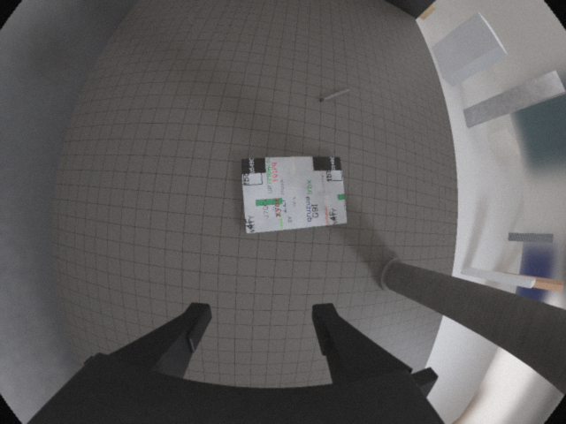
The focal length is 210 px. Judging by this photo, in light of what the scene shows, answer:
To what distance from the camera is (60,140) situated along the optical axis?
287 mm

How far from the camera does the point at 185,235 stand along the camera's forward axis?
37.0 cm

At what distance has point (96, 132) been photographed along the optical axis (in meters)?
0.326

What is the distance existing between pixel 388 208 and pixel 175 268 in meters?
0.491

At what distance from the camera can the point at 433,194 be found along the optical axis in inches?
19.68

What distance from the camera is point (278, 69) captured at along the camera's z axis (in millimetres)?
417

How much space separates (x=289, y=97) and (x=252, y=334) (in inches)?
20.58

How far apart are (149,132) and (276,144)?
274mm

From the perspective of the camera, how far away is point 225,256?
0.384m

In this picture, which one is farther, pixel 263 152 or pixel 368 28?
pixel 368 28

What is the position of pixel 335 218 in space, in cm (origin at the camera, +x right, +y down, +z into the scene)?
(10.7, 1.3, 41.5)

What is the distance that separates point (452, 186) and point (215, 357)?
827 mm

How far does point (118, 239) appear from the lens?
33.8 cm

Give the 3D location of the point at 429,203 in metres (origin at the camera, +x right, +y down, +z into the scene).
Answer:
(0.416, -0.024, 0.494)

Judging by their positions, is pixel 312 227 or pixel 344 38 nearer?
pixel 312 227

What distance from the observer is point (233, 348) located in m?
0.378
